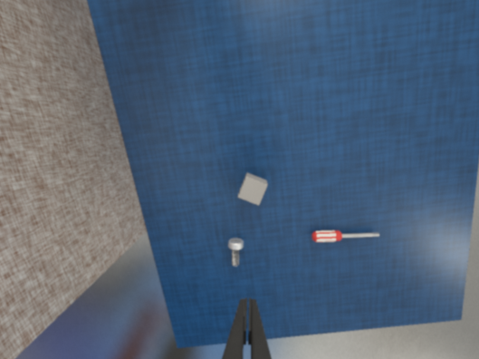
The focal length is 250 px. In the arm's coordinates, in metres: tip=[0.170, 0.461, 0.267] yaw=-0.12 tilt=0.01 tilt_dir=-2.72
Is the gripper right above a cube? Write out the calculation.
Cube: at (253, 189)
Where the gripper would land: (251, 202)
Gap right in the image ≈ 0.002 m
Gap up in the image ≈ 0.018 m
Image right, in the arm's axes = (cos(yaw), sin(yaw)) = (cos(-0.12), sin(-0.12)) = (0.993, -0.120)
Image up, in the arm's axes = (-sin(yaw), cos(yaw)) = (0.120, 0.993)
Move = gap right · image right + gap up · image up = 0.002 · (0.993, -0.120) + 0.018 · (0.120, 0.993) = (0.004, 0.018) m
Target = tip + move = (0.170, 0.461) + (0.004, 0.018) = (0.174, 0.479) m
Length of the move = √(0.004² + 0.018²) = 0.018 m
Lined up (within 0.02 m)? 0.018 < 0.02, so yes
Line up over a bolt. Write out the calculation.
Bolt: at (234, 251)
Where the gripper would land: (251, 202)
Gap right in the image ≈ -0.023 m
Gap up in the image ≈ -0.083 m
Image right, in the arm's axes = (cos(yaw), sin(yaw)) = (cos(-0.12), sin(-0.12)) = (0.993, -0.120)
Image up, in the arm's axes = (-sin(yaw), cos(yaw)) = (0.120, 0.993)
Move = gap right · image right + gap up · image up = -0.023 · (0.993, -0.120) + (-0.083) · (0.120, 0.993) = (-0.033, -0.080) m
Target = tip + move = (0.170, 0.461) + (-0.033, -0.080) = (0.137, 0.381) m
Length of the move = √((-0.033)² + (-0.080)²) = 0.087 m
Lined up to begin with (within 0.02 m)? 0.087 ≥ 0.02, so no
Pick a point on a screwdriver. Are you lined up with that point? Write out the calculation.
Screwdriver: at (338, 236)
Where the gripper would land: (251, 202)
Gap right in the image ≈ 0.130 m
Gap up in the image ≈ -0.055 m
Image right, in the arm's axes = (cos(yaw), sin(yaw)) = (cos(-0.12), sin(-0.12)) = (0.993, -0.120)
Image up, in the arm's axes = (-sin(yaw), cos(yaw)) = (0.120, 0.993)
Move = gap right · image right + gap up · image up = 0.130 · (0.993, -0.120) + (-0.055) · (0.120, 0.993) = (0.122, -0.070) m
Target = tip + move = (0.170, 0.461) + (0.122, -0.070) = (0.292, 0.391) m
Length of the move = √(0.122² + (-0.070)²) = 0.141 m
Lined up (within 0.02 m)? 0.141 ≥ 0.02, so no
